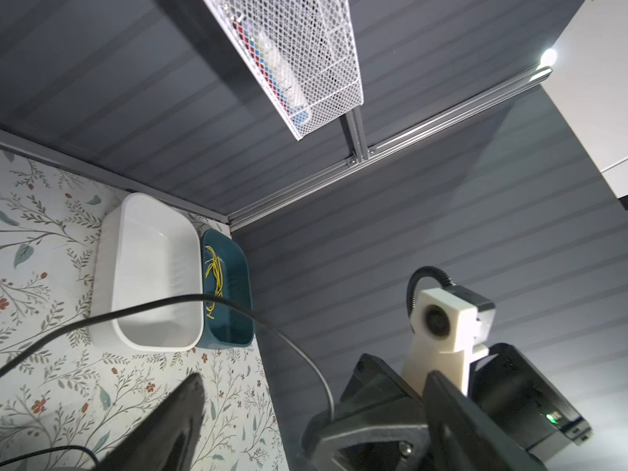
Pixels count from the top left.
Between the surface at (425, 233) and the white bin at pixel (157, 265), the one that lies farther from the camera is the surface at (425, 233).
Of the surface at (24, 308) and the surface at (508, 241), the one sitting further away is the surface at (508, 241).
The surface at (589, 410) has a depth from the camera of 558 mm.
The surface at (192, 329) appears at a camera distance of 464 mm.
